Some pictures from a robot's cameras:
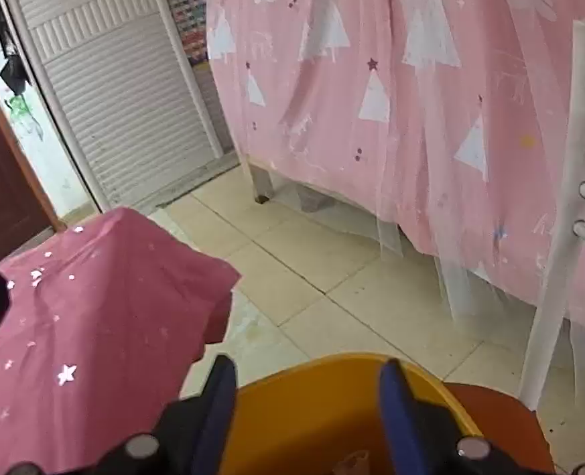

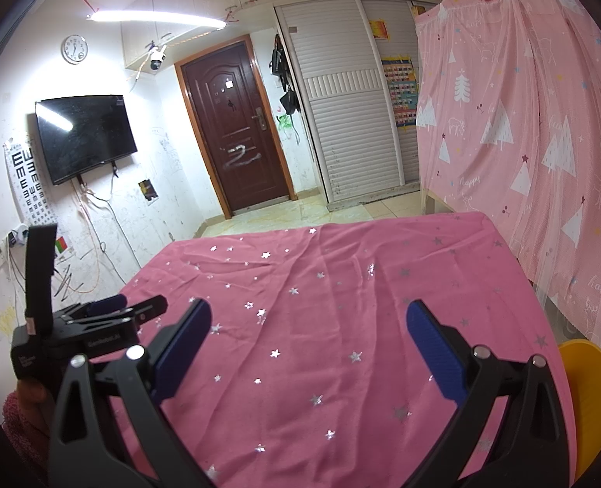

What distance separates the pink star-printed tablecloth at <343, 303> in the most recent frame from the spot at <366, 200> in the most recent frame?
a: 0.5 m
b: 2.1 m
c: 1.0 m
b
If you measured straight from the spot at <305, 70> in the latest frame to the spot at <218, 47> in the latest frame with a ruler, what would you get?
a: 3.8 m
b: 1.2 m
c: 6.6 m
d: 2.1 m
b
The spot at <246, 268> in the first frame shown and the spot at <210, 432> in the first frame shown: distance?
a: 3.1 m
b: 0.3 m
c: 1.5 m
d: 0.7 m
c
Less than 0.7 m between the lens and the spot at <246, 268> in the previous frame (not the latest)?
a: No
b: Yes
a
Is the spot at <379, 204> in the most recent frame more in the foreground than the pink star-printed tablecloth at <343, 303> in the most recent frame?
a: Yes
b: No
b
